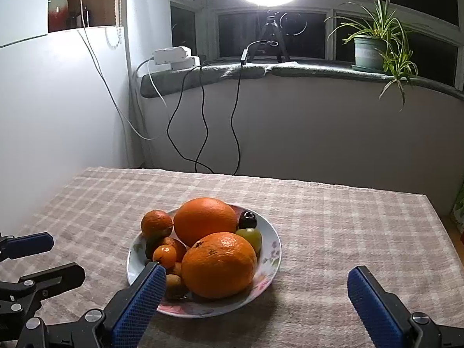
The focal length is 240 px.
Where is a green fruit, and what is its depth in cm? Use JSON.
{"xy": [252, 233], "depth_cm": 26.8}
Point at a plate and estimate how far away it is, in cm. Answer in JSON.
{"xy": [189, 307], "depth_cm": 20.4}
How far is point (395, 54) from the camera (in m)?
0.416
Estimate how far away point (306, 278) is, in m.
0.262
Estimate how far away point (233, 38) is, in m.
1.210
